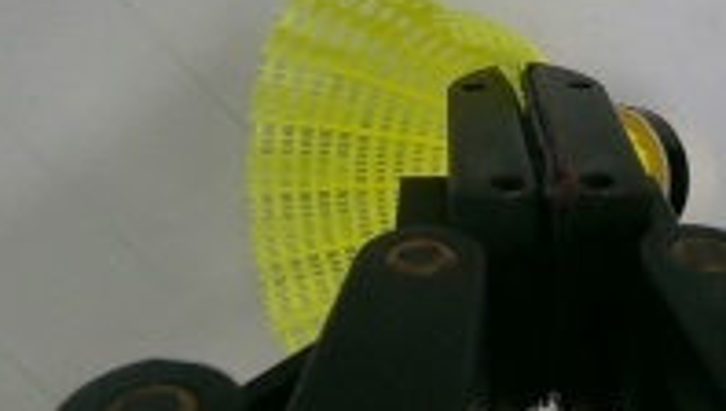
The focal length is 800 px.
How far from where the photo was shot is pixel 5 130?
0.148 metres

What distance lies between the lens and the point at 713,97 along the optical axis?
154 mm

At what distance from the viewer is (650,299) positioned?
0.240ft

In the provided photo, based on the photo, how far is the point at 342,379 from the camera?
64 mm

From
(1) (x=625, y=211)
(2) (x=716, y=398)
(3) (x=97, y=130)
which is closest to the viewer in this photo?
(2) (x=716, y=398)

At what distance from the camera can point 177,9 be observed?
147 millimetres

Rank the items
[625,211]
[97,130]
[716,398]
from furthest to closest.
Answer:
[97,130] → [625,211] → [716,398]

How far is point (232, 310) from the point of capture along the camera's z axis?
15.2cm

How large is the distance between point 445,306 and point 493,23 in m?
0.092

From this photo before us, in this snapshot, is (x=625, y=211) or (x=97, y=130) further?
(x=97, y=130)

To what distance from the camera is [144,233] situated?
0.494 ft

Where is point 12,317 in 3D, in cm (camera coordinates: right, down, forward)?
(-6.1, 2.0, 15.0)

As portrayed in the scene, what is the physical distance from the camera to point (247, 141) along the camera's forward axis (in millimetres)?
150

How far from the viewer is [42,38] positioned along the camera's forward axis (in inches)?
5.78

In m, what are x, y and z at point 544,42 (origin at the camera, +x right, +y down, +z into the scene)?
(0.036, -0.032, 0.151)

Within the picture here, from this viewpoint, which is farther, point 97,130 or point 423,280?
point 97,130

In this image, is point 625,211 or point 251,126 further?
point 251,126

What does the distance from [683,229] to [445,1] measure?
82 mm

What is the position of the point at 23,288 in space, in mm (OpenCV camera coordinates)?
(-59, 14, 150)

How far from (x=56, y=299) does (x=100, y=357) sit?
1.3 centimetres

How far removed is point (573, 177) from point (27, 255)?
10.5 centimetres

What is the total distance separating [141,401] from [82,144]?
0.093 metres
